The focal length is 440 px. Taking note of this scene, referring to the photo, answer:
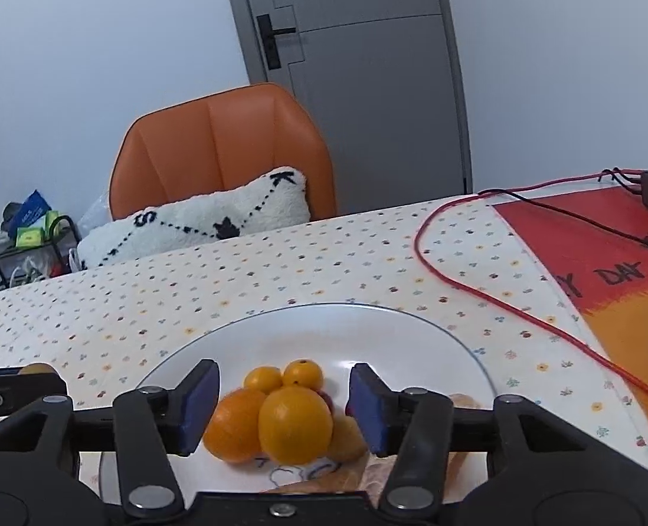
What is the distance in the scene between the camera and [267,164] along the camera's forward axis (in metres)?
0.918

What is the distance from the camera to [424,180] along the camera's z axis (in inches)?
75.88

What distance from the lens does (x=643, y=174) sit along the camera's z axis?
40.6cm

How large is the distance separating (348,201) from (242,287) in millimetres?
1572

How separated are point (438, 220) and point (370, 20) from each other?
4.813 feet

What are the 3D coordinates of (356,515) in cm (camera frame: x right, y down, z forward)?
(0.5, 3.5, 5.4)

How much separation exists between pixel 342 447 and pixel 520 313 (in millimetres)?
172

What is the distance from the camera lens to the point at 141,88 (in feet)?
5.435

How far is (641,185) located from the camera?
16.20 inches

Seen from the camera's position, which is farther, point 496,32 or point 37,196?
point 37,196

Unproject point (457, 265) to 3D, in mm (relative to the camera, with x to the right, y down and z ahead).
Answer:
(120, 2, 384)

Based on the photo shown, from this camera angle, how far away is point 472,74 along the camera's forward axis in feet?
5.194

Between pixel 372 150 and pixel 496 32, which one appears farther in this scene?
pixel 372 150

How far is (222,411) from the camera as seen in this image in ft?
0.721

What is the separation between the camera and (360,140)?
6.014ft

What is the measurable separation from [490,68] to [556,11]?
0.526m

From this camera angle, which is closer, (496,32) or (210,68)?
(496,32)

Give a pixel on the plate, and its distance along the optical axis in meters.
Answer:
(388,325), 0.272 meters
